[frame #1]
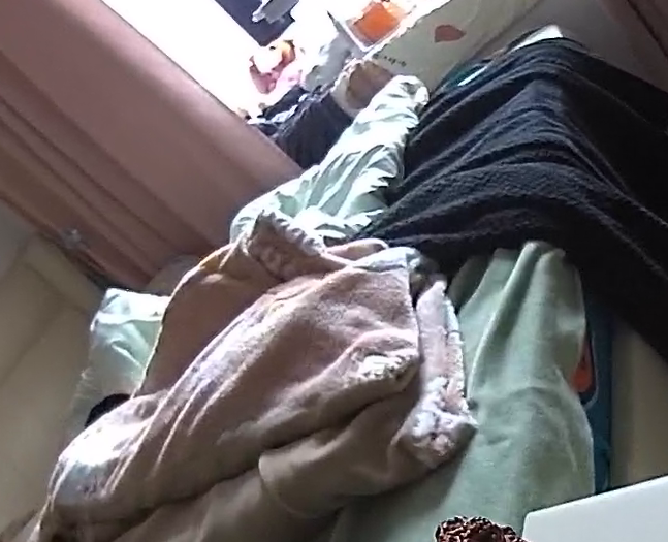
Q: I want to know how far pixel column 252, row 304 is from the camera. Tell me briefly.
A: 72.5 centimeters.
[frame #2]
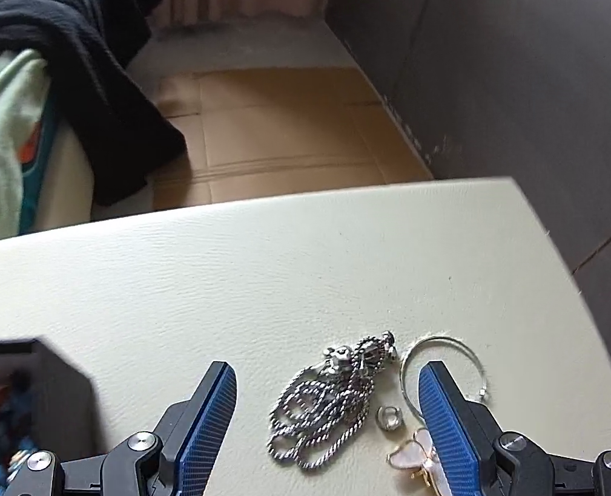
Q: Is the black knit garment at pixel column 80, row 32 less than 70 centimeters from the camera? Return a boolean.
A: True
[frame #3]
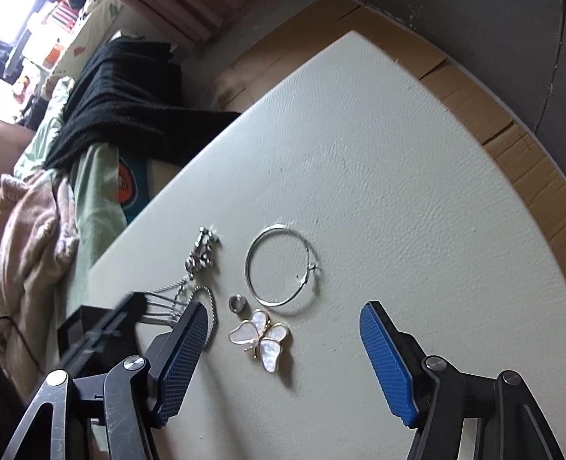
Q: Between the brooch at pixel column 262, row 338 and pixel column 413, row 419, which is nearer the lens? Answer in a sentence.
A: Pixel column 413, row 419 is nearer the lens.
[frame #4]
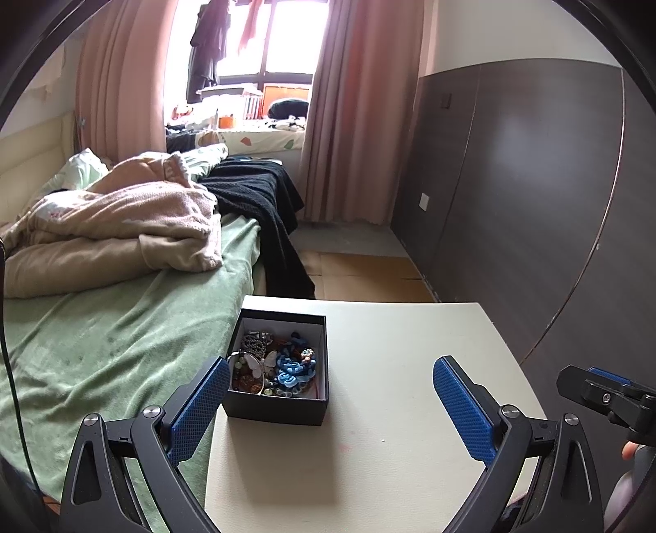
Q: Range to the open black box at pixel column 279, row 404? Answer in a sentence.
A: The camera is 20.5 centimeters from the open black box at pixel column 279, row 404.
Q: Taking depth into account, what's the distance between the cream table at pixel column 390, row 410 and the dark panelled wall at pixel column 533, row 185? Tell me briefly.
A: Looks like 79.2 centimeters.
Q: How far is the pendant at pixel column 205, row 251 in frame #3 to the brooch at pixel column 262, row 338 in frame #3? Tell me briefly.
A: approx 8.2 centimeters
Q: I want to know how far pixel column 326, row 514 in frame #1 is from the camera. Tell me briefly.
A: Close to 47.4 centimeters.
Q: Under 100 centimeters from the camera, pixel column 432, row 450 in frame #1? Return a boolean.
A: True
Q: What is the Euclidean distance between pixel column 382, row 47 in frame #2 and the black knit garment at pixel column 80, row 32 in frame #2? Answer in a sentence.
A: They're about 88.7 centimeters apart.
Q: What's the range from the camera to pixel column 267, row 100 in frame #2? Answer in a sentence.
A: I'd say 101.5 centimeters.
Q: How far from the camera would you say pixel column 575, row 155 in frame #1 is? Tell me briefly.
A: 75.7 centimeters or so.
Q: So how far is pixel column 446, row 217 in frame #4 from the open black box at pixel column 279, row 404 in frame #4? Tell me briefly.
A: Around 115.2 centimeters, point to point.
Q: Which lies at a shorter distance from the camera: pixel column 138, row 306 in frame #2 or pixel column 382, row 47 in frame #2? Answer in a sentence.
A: Pixel column 138, row 306 in frame #2 sits closer.
